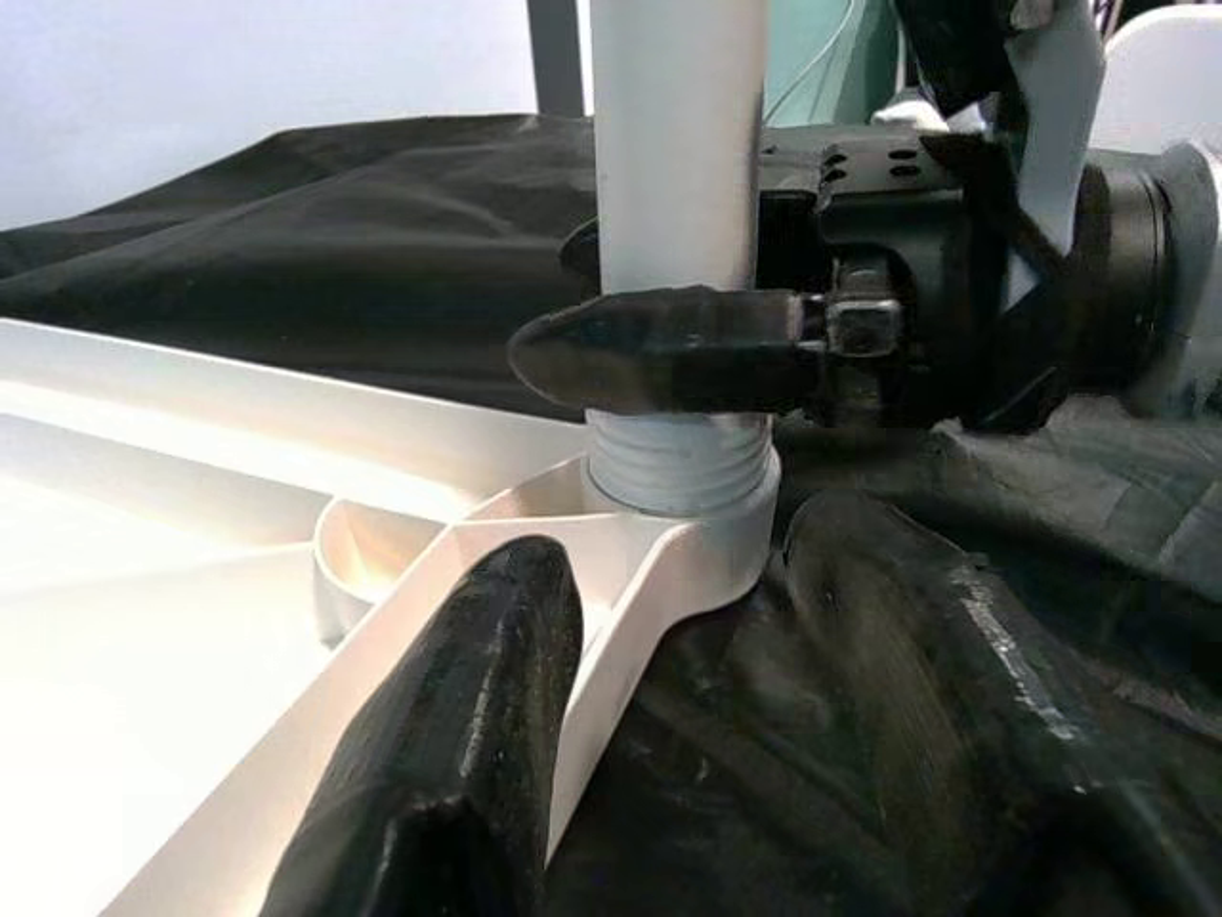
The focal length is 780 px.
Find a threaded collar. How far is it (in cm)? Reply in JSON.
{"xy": [678, 465], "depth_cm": 18.6}
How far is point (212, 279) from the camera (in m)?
0.38
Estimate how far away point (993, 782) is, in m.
0.06
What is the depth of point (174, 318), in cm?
36.0
